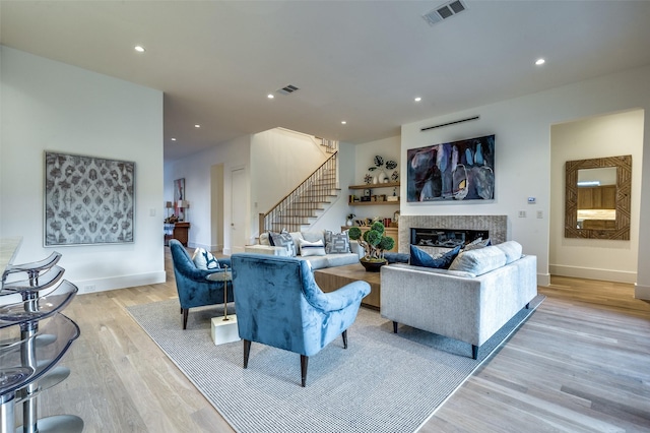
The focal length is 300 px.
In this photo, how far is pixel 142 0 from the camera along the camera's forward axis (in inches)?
106

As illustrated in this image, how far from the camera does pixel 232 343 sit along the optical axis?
8.67ft

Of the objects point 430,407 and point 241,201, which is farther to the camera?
point 241,201

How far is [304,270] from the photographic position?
1852 mm

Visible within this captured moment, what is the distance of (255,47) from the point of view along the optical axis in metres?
3.44

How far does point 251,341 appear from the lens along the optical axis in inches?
84.7

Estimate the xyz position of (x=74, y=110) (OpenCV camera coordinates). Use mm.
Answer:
(-3408, -1445, 4035)

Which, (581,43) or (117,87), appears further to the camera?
(117,87)

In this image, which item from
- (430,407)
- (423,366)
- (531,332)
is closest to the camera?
(430,407)

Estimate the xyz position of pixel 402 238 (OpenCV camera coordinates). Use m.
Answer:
(1.68, 0.47, 6.41)

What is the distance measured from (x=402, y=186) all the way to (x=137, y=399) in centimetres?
578

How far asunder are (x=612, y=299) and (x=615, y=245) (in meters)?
1.61

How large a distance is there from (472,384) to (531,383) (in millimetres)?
410

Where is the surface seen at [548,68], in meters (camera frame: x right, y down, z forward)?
(3.01, -1.98, 3.98)

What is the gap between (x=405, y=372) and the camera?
2.13 meters

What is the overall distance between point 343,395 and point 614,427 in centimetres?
148

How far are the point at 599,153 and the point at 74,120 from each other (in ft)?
27.3

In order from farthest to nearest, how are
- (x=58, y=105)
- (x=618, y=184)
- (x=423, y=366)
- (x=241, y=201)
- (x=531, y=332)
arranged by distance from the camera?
1. (x=241, y=201)
2. (x=618, y=184)
3. (x=58, y=105)
4. (x=531, y=332)
5. (x=423, y=366)

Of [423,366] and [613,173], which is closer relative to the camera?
[423,366]

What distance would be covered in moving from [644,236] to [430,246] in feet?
9.84

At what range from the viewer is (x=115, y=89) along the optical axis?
433cm

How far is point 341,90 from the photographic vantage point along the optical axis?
15.4 ft

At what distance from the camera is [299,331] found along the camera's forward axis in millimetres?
1916
